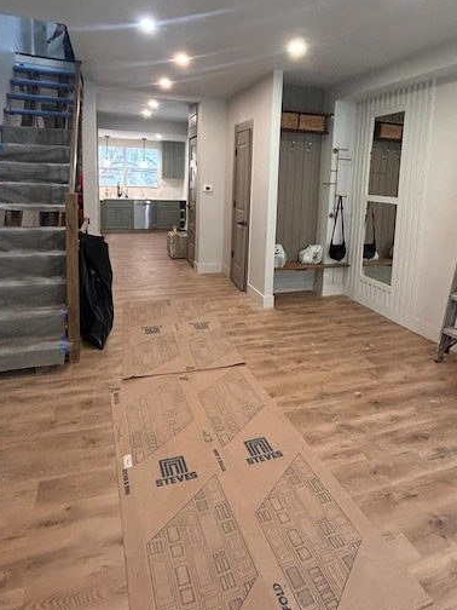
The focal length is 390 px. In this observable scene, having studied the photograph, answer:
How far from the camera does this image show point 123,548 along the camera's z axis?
6.10ft

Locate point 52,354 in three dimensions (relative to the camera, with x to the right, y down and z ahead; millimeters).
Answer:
(-1271, 310, 3159)

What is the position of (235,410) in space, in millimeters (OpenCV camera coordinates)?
(65, 649, 2759)

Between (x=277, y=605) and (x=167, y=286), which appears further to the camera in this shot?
(x=167, y=286)

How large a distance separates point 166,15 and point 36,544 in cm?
316

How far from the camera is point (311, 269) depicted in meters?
4.99

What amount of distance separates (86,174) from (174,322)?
2572 millimetres

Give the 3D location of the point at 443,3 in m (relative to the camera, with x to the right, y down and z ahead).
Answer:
(1.38, -1.93, 2.09)

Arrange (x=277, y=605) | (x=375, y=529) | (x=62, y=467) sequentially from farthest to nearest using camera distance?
1. (x=62, y=467)
2. (x=375, y=529)
3. (x=277, y=605)

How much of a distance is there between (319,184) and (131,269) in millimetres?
3159

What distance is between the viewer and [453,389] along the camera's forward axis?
2989 mm

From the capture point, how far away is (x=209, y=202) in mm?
5955

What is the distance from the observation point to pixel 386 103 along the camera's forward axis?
13.0 feet

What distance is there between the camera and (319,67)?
3.72 metres

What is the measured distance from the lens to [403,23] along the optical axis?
2461 mm

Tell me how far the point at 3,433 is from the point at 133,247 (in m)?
5.60

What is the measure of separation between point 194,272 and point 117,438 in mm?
3863

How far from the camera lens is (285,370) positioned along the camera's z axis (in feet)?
10.7

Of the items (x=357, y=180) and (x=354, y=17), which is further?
(x=357, y=180)

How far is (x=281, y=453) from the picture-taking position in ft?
7.74

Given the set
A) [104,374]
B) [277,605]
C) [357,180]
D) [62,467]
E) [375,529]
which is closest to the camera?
[277,605]

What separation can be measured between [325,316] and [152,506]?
287 centimetres
